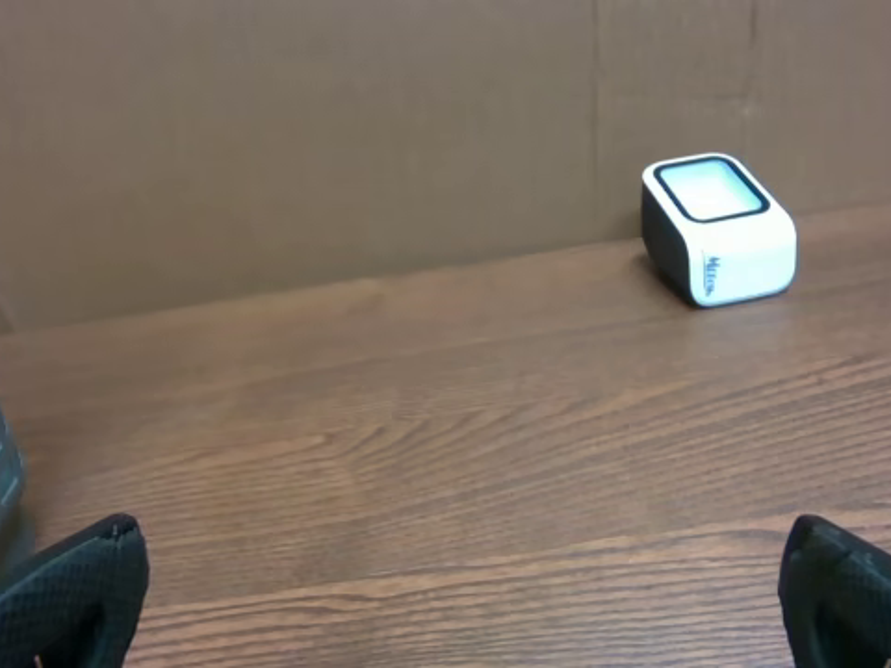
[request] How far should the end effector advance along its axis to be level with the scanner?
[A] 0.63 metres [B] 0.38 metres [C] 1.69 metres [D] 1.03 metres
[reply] B
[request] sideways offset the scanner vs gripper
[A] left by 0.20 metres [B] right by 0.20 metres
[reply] B
